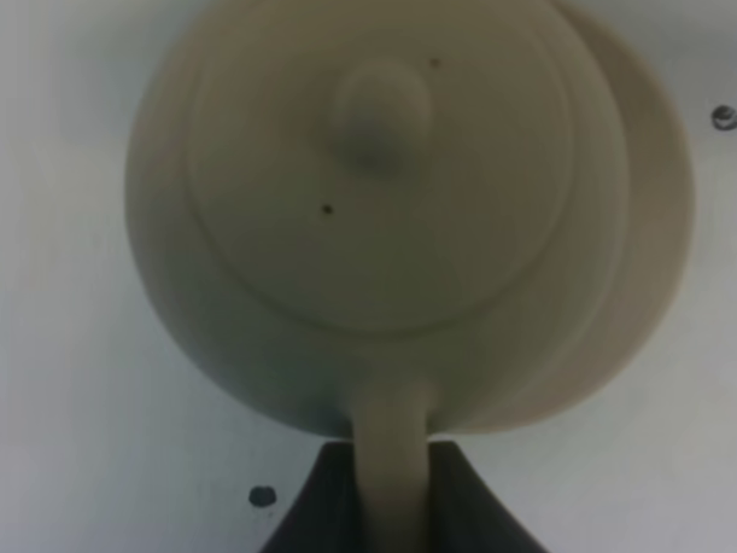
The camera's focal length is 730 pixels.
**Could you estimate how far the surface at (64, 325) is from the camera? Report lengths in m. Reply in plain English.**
I'd estimate 0.209 metres.

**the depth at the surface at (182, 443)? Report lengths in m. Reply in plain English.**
It's 0.212 metres away.

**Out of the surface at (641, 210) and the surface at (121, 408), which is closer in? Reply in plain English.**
The surface at (641, 210), it seems.

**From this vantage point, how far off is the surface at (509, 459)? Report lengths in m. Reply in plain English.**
That's 0.202 metres.

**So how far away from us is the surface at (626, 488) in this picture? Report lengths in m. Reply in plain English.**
Somewhere near 0.200 metres.

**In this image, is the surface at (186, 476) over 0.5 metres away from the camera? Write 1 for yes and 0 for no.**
0

